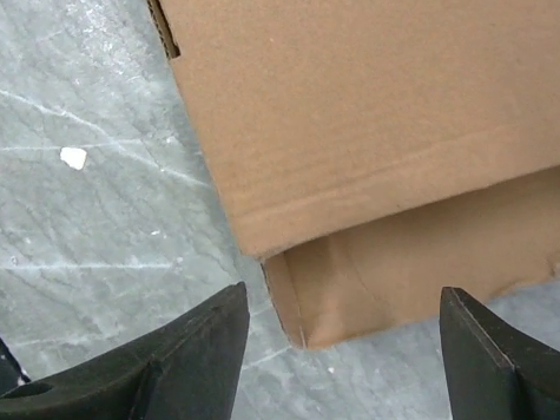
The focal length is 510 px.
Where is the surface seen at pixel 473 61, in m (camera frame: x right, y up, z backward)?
(0.055, 0.042, -0.140)

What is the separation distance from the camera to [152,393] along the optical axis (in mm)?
84

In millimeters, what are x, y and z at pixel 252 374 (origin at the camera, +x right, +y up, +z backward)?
(-12, -78, -243)

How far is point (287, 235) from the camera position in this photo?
0.16 metres

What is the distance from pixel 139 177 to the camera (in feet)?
0.74

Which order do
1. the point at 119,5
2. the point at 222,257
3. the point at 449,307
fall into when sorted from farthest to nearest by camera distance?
1. the point at 222,257
2. the point at 119,5
3. the point at 449,307

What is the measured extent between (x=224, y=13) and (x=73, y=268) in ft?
0.47

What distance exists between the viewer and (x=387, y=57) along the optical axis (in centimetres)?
14.3

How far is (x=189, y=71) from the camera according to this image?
149mm

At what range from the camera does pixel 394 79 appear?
5.67 inches

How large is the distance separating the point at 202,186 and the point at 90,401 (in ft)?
0.52

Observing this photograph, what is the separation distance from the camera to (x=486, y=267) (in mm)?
219

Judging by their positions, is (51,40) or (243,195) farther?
(51,40)

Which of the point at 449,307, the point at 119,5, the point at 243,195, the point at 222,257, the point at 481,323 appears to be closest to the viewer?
the point at 481,323

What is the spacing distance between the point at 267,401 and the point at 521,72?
186 millimetres

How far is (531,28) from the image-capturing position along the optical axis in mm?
137

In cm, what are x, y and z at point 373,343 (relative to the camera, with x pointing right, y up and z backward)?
(4.4, -6.3, -23.4)

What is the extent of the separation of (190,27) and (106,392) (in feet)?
0.34

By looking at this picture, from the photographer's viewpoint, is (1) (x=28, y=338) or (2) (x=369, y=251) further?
(1) (x=28, y=338)

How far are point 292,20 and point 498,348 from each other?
101mm

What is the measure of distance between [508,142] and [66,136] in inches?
6.79

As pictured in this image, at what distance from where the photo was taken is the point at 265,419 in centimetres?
24.9

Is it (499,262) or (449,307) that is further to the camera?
(499,262)
